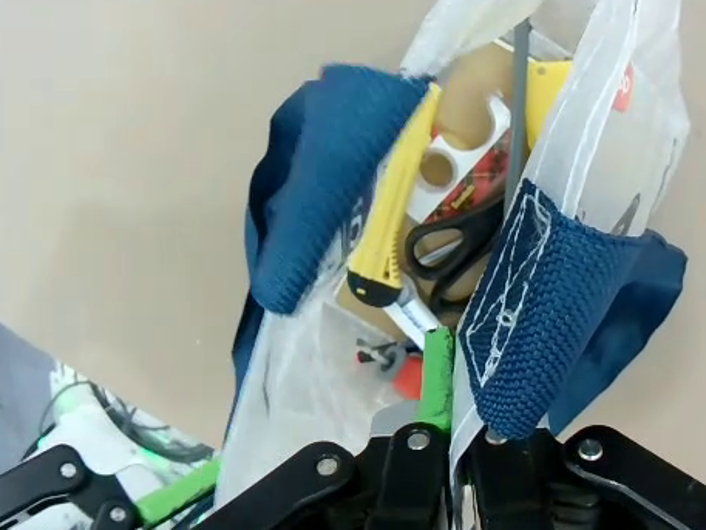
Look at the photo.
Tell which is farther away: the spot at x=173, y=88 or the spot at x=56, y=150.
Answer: The spot at x=56, y=150
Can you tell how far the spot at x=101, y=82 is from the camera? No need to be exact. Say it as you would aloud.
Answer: Seventeen inches
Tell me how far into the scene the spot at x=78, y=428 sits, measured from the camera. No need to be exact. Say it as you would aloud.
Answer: Twenty-nine inches
